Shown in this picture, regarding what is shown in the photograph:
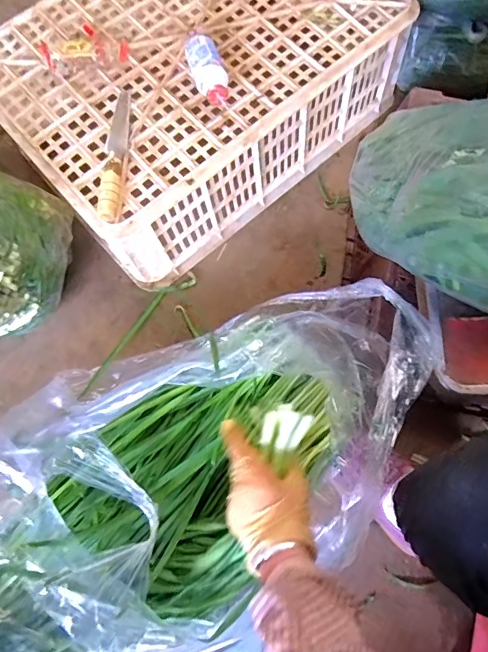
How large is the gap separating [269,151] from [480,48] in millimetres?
374

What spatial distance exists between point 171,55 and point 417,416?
637mm

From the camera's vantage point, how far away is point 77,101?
2.119 feet

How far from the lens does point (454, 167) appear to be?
30.5cm

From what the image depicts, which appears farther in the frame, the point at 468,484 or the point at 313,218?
the point at 313,218

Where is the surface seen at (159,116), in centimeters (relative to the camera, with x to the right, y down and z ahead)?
(-11.3, -28.6, 63.0)

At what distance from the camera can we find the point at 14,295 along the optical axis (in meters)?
0.574

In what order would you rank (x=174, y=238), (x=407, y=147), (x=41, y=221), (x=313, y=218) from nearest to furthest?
(x=407, y=147)
(x=41, y=221)
(x=174, y=238)
(x=313, y=218)

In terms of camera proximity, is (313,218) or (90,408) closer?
(90,408)

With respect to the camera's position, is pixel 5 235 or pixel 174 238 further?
pixel 174 238

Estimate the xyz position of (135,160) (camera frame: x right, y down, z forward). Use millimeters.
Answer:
(-142, -219, 613)

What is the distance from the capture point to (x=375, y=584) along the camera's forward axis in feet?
1.985

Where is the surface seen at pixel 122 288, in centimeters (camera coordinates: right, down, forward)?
(-19.4, -6.1, 75.0)

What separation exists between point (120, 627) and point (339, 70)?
2.457 feet

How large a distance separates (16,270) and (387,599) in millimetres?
640

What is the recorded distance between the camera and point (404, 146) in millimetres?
382

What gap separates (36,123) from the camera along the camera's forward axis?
63.9cm

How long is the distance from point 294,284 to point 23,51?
20.30 inches

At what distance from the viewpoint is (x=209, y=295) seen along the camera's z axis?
0.728m

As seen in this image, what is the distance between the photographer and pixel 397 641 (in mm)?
589

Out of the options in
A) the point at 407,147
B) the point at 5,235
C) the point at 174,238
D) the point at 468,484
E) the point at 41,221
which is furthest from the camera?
the point at 174,238

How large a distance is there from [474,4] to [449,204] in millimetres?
563

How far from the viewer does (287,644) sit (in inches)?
12.53
